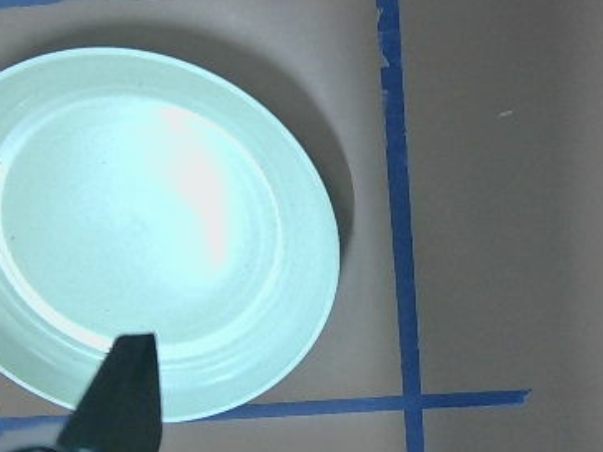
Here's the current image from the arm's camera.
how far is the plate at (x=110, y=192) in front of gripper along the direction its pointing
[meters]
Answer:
Something like 0.206 meters.
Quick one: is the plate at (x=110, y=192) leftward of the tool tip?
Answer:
Yes
